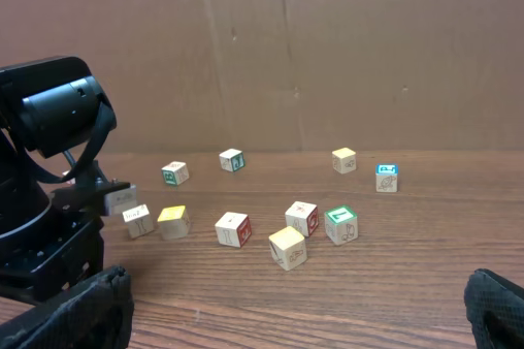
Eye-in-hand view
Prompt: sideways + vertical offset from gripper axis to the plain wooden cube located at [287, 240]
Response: Left: 22 millimeters, then down: 157 millimeters

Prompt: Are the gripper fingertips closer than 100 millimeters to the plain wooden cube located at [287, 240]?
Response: Nope

